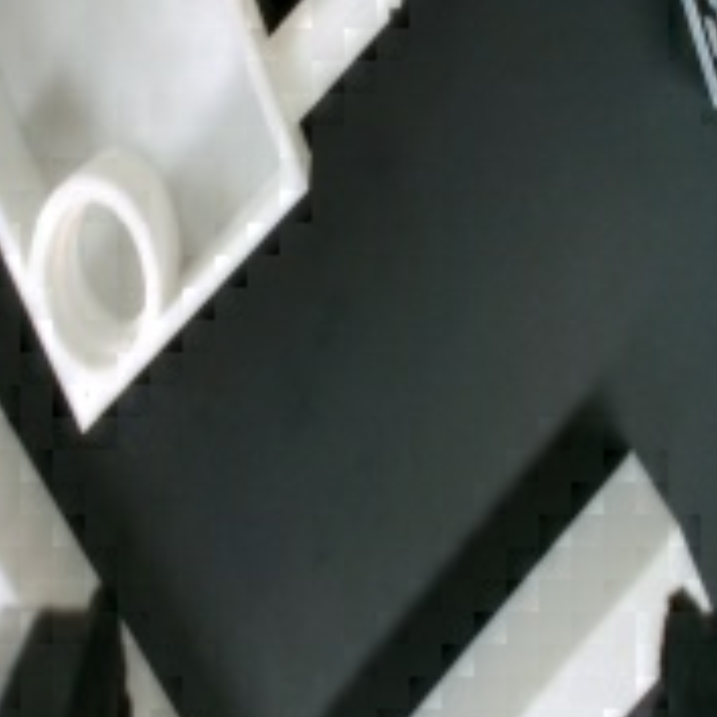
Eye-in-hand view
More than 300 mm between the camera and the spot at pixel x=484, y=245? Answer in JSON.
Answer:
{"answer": false}
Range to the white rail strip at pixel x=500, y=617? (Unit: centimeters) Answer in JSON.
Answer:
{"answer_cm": 21.7}
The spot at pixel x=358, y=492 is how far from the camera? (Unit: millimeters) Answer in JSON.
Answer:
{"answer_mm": 210}
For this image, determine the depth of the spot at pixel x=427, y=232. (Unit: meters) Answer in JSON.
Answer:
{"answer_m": 0.195}
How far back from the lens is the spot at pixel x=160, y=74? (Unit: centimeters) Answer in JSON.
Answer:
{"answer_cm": 18.0}
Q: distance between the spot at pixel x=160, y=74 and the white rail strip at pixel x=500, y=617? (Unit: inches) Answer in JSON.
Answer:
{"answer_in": 5.7}
